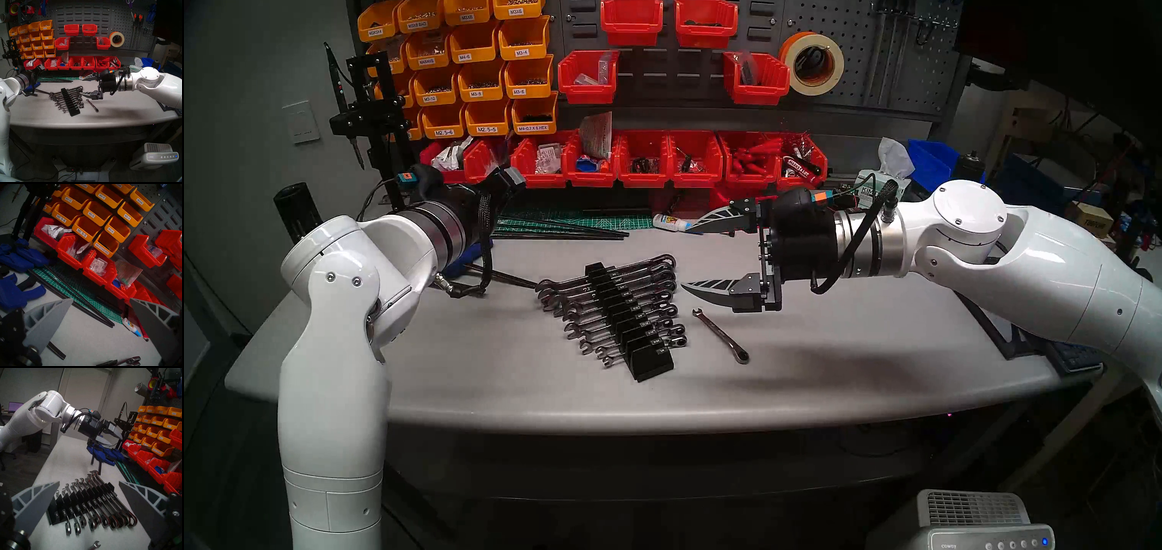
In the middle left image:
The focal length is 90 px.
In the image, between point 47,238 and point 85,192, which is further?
point 85,192

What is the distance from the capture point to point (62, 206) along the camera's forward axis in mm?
333

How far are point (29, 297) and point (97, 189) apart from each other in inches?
15.97

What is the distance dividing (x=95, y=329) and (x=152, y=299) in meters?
0.36

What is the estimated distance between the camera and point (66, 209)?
34.4cm

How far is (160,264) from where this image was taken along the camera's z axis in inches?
10.47

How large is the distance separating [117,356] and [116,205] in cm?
50.2

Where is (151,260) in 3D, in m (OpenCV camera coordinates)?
(0.198, -0.050, 0.267)

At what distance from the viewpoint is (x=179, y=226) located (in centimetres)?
31.7

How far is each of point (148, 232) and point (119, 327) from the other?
17.29 inches

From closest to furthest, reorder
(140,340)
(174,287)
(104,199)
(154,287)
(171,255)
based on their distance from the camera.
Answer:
(104,199)
(171,255)
(140,340)
(174,287)
(154,287)

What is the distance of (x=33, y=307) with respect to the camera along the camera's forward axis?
0.22 meters

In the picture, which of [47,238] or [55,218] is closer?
[47,238]

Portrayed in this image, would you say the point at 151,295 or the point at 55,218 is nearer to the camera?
the point at 55,218

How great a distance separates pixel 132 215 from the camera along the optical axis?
334 millimetres

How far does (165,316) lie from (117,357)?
0.898ft

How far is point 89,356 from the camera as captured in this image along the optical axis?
0.20 metres

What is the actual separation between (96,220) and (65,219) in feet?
0.39

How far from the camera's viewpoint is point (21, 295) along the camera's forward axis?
0.617ft

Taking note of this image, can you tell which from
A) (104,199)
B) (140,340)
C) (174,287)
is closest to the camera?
(104,199)

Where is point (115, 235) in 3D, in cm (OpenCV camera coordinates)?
(9.4, -15.1, 32.8)

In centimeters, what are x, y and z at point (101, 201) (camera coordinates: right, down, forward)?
(3.6, -30.6, 33.1)

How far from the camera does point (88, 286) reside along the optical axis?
43.1 cm
